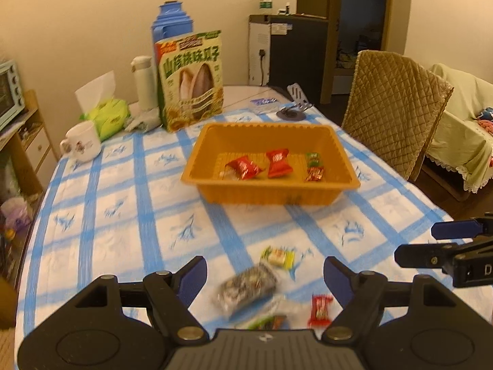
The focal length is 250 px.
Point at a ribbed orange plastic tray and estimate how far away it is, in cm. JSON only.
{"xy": [220, 144], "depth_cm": 52.4}
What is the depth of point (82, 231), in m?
0.36
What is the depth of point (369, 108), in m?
0.94
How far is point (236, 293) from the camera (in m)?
0.28
